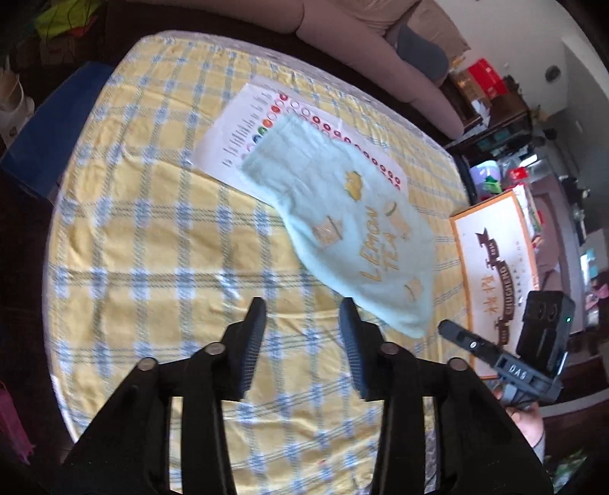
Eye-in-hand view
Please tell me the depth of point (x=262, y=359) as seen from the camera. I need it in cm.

Estimated at 14.6 centimetres.

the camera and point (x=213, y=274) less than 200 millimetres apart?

yes

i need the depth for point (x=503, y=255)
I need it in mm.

Roughly 308 millimetres from the viewpoint.

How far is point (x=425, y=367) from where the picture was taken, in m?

It's about 0.069 metres away.

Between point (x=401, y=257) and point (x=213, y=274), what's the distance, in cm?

Around 20.9 centimetres, point to point.

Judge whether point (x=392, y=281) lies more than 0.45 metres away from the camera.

no

